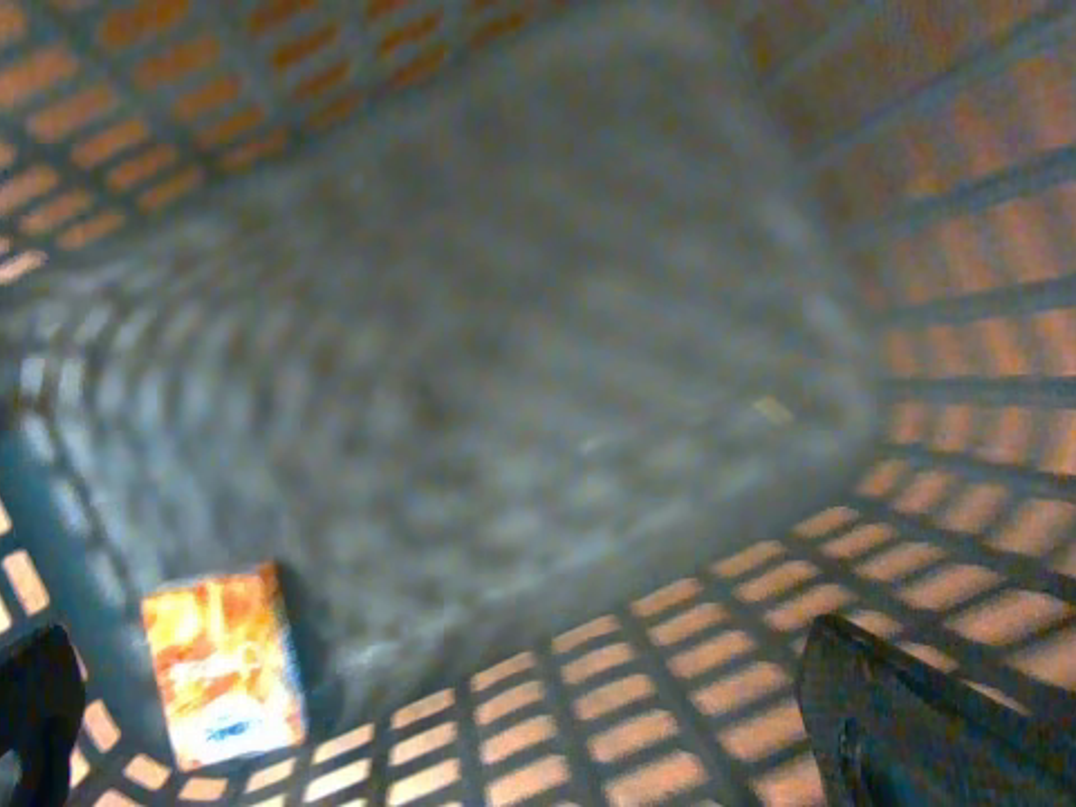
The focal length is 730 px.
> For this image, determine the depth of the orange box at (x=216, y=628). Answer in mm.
294
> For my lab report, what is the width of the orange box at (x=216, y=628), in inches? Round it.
2
